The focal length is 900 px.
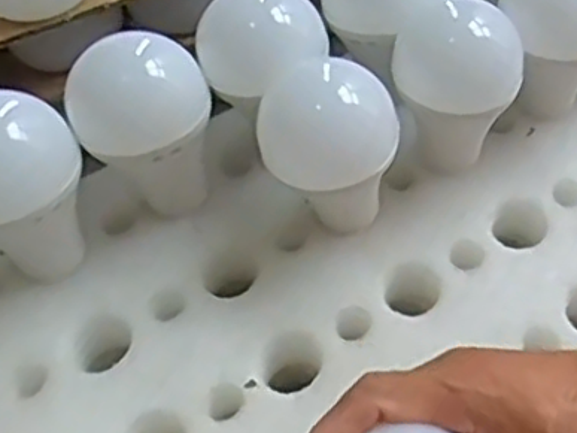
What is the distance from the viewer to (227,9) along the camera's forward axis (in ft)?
1.52

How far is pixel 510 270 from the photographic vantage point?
456 mm

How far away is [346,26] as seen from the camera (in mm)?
471

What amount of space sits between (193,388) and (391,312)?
0.10 m

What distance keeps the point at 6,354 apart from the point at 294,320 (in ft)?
0.45

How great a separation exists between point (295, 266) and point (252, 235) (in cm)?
3.0

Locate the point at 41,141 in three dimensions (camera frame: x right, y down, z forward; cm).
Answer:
(-11.0, -3.6, 43.2)

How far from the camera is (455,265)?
460 mm

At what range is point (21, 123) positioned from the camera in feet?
1.42

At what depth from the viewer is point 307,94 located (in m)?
0.42

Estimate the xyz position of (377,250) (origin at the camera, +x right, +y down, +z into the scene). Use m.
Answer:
(0.048, 0.017, 0.471)

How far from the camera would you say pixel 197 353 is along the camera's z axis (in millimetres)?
451

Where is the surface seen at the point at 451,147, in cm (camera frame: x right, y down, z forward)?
(9.2, -3.9, 49.3)

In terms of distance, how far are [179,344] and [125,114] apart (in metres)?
0.11

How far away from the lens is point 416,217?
479 millimetres

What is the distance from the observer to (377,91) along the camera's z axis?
16.79 inches
